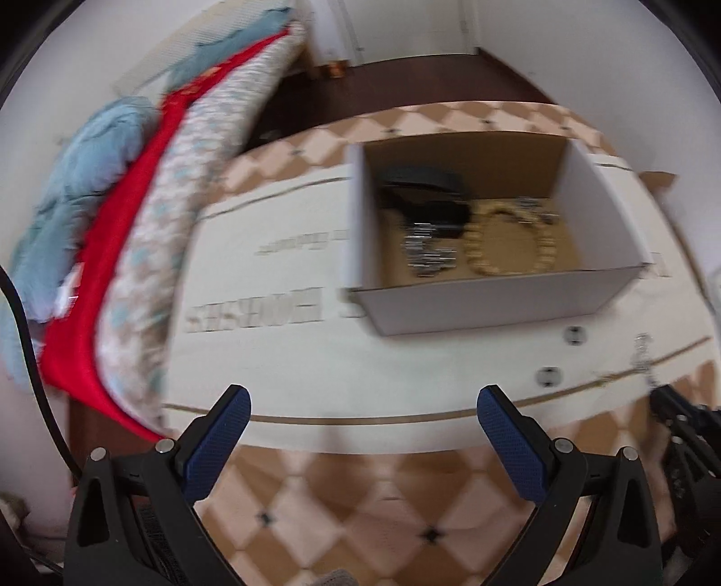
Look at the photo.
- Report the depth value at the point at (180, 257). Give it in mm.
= 335
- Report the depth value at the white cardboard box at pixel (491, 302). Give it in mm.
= 139
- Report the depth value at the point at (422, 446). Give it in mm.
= 156
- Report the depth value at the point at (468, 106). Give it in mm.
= 280
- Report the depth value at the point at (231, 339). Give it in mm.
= 219
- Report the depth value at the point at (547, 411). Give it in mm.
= 143
